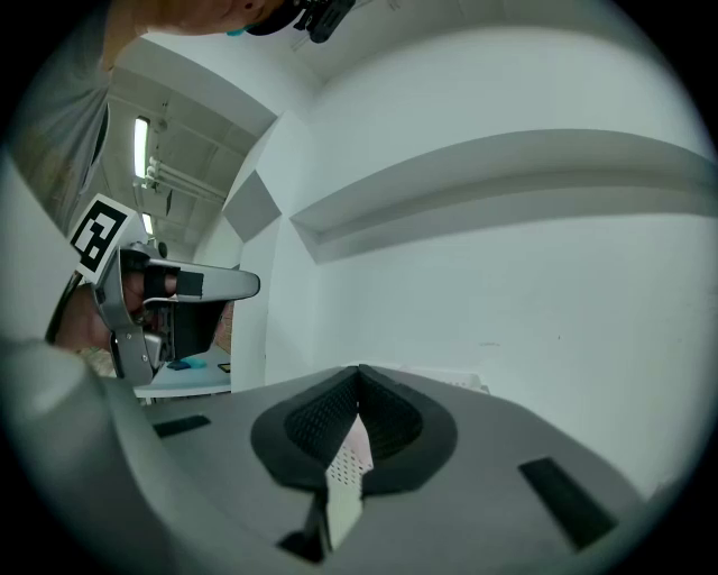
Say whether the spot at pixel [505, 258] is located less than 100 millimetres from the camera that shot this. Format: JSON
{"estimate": false}
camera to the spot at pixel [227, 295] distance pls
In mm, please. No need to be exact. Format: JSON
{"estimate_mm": 123}
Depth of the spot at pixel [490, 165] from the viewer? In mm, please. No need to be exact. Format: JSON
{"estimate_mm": 320}
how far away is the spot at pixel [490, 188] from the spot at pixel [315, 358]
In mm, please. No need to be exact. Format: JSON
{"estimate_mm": 814}
